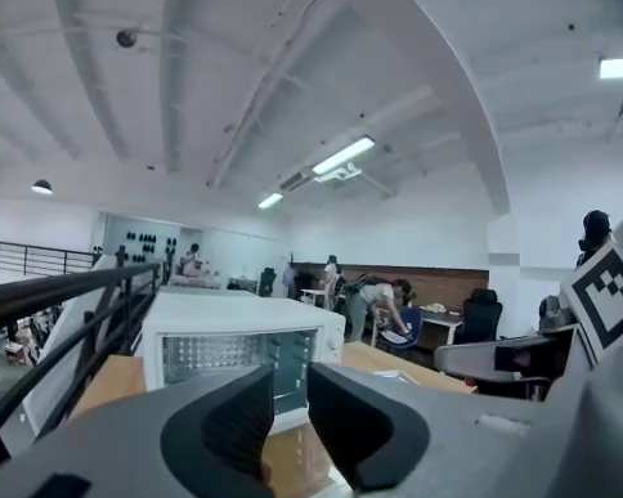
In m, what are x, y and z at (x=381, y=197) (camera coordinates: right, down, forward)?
(1.426, -1.052, 3.877)

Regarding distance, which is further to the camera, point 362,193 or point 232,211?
point 232,211

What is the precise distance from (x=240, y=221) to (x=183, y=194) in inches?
72.21

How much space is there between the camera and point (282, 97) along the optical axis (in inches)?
95.34

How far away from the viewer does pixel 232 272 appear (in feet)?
17.728

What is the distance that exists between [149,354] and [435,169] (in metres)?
4.036

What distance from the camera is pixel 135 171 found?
396.1 cm

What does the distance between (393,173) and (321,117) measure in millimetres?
1679

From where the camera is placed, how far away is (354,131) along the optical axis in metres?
2.739

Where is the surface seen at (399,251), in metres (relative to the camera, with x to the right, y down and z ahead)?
(1.592, 0.031, 3.420)

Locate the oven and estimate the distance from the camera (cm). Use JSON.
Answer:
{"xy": [228, 348], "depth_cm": 51.2}

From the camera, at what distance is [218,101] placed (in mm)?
2508

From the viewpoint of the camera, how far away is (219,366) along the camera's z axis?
485 mm

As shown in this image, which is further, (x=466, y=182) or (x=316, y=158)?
(x=316, y=158)

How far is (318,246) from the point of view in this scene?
17.022ft

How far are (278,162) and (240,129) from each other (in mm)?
1297

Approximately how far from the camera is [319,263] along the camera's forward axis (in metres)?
5.061
